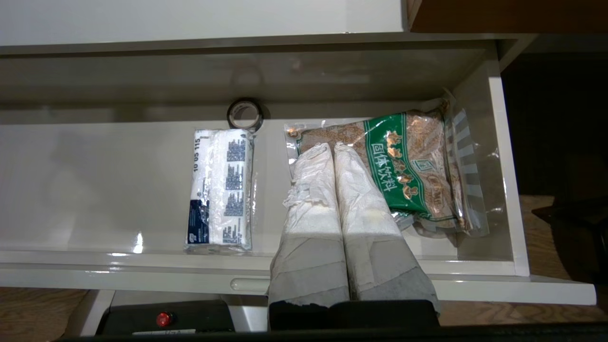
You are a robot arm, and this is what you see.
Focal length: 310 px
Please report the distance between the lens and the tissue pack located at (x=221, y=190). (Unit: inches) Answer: 18.3 in
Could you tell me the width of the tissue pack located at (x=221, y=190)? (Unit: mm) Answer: 91 mm
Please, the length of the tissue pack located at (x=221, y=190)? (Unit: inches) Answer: 7.1 in
